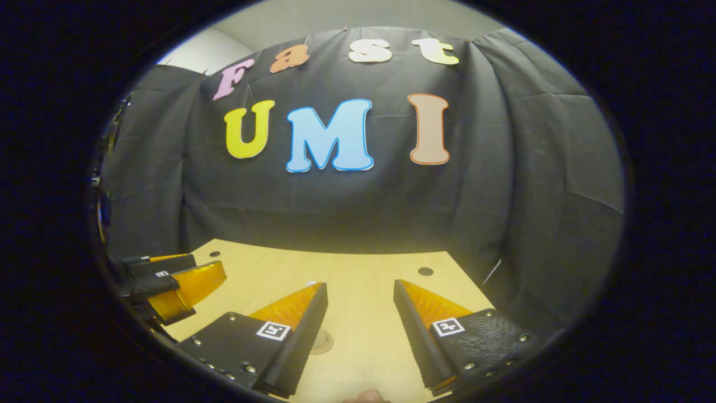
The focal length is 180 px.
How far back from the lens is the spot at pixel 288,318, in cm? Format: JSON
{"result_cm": 8.3}
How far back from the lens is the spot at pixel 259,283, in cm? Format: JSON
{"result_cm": 44.1}
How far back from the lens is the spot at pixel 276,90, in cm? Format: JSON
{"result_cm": 57.4}
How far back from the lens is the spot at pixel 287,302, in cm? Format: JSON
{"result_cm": 10.4}
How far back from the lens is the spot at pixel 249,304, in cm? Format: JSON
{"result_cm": 33.7}
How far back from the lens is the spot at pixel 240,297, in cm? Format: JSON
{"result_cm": 35.6}
